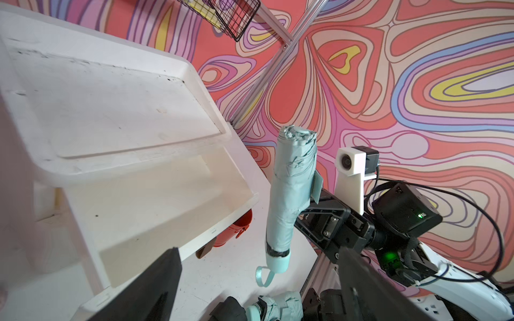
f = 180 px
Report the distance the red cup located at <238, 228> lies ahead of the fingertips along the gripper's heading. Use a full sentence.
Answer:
For the fingertips to be even with the red cup located at <238, 228>, the arm must advance 0.248 m.
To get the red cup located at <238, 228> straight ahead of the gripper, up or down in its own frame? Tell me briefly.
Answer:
It's down.
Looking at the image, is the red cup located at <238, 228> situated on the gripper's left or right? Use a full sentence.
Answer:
Aligning the TCP with the red cup located at <238, 228> requires a shift to the left.
